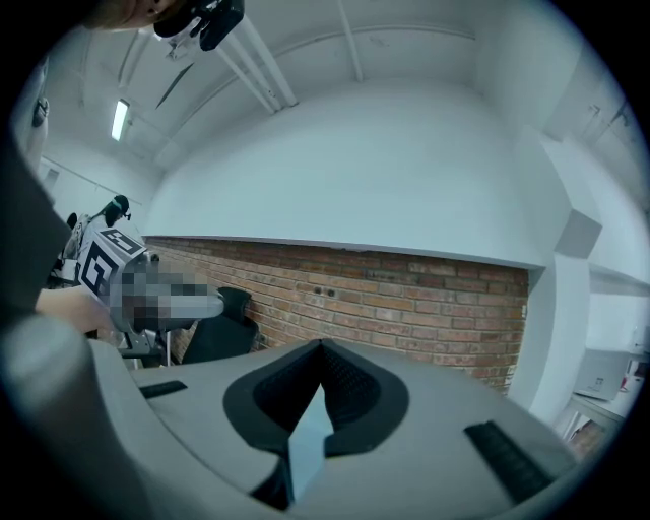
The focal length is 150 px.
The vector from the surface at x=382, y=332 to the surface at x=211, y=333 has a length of 94cm.
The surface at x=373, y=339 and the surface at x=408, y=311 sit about 20cm from each other.
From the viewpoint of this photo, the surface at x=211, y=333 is 73cm away.
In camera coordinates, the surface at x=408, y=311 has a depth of 61cm.
